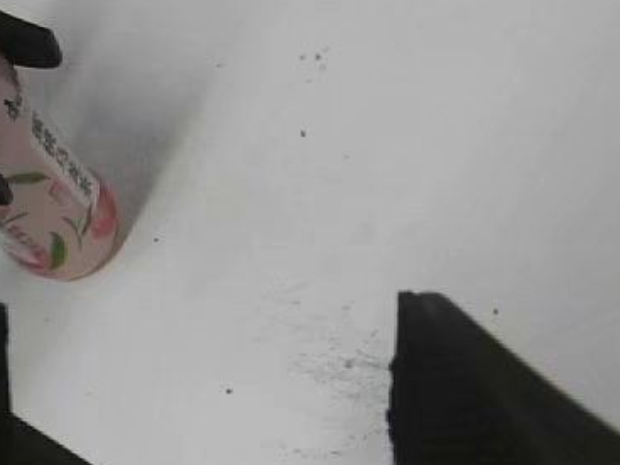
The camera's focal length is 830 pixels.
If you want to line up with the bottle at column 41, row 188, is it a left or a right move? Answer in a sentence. The bottle at column 41, row 188 lies to the gripper's left.
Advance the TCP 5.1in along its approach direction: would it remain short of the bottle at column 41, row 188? Yes.
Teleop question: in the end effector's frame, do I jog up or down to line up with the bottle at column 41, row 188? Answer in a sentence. You'd move down.
